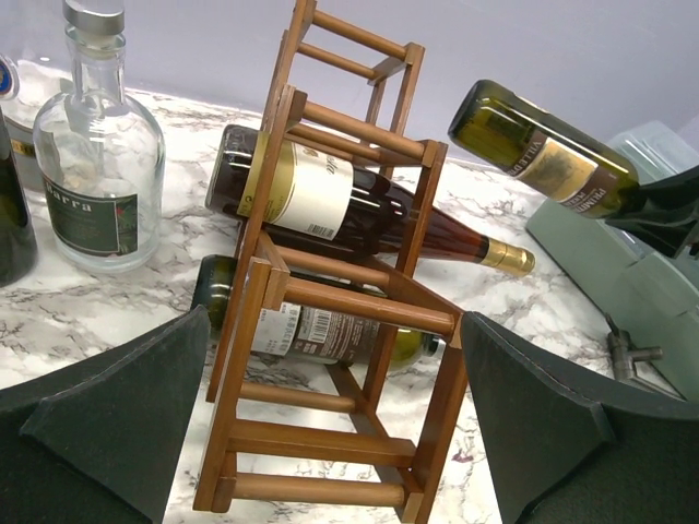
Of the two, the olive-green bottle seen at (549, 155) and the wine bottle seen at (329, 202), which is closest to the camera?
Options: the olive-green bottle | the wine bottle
the wine bottle
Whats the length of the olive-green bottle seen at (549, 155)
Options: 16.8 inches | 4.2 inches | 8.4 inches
8.4 inches
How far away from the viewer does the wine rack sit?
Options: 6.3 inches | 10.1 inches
10.1 inches
